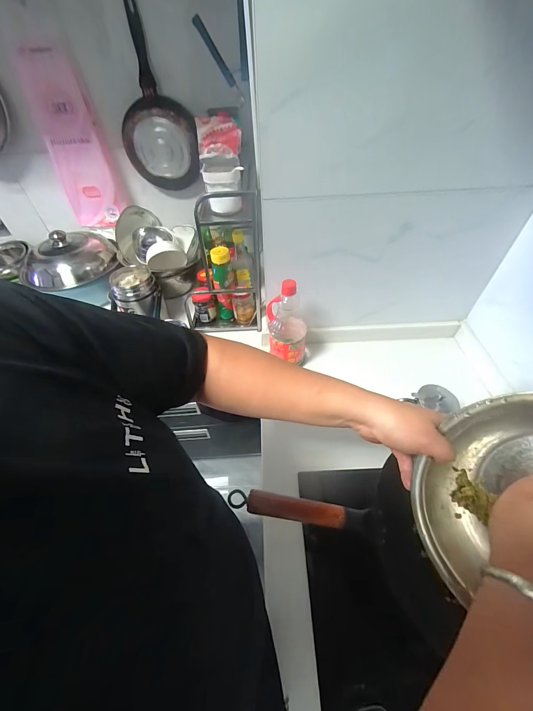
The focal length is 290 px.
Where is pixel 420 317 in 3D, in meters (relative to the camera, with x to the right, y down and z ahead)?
(0.447, -0.107, 0.837)

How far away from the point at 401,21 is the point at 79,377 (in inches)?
28.06

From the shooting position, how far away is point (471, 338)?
850mm

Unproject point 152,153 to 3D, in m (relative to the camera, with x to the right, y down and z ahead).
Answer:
(-0.384, -0.681, 0.987)

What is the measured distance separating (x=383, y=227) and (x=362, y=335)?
0.315 meters

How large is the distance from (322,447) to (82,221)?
47.49 inches

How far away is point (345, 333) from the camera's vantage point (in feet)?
2.830

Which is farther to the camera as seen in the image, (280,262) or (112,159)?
(112,159)

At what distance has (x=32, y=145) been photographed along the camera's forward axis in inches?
39.50

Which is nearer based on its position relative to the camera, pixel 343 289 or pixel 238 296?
pixel 343 289

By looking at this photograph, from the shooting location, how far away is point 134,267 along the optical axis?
3.084 ft

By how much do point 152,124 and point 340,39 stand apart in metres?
0.691

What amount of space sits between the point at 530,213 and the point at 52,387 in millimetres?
910

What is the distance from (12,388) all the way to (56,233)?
1.102 meters

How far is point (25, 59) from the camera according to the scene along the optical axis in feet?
2.908

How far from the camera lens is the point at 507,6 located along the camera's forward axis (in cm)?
48.8

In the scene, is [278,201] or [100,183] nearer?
[278,201]

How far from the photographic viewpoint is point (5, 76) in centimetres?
90.9

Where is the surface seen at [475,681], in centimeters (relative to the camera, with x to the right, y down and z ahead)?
(14.8, 23.2, 20.4)

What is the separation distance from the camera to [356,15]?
17.24 inches

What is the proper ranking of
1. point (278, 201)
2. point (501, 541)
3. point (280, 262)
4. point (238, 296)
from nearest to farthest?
point (501, 541) → point (278, 201) → point (280, 262) → point (238, 296)

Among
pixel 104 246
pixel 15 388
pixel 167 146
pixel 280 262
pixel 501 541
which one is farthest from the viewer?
pixel 104 246

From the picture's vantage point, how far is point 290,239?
70.8 centimetres
